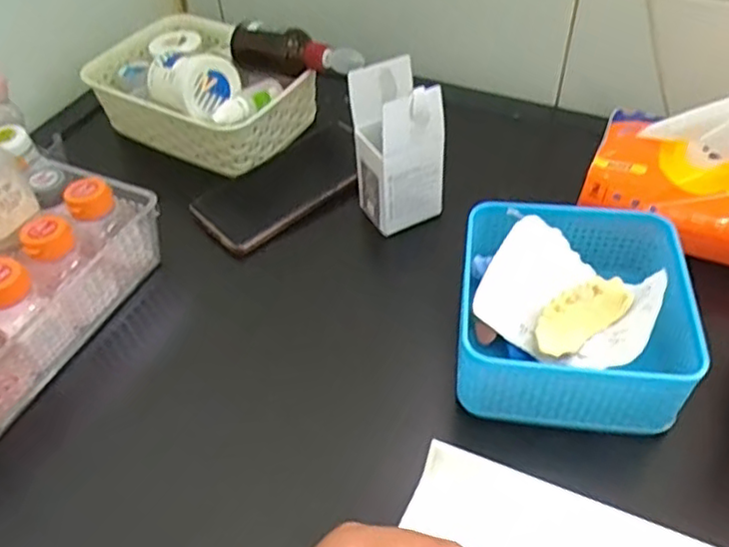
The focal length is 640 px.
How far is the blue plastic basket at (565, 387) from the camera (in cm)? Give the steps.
Opposite edges: (455, 357), (711, 357)
True span: about 16.1 cm
Span in the image = 711 - 455 = 256 px
Distance = focal length * true span / span in the image = 640 * 16.1 / 256 = 40.2 cm
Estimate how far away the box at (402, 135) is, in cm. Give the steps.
Opposite edges: (390, 58), (407, 228)
True span: about 12.9 cm
Span in the image = sqrt((407 - 390)^2 + (228 - 58)^2) = 171 px
Distance = focal length * true span / span in the image = 640 * 12.9 / 171 = 48.3 cm
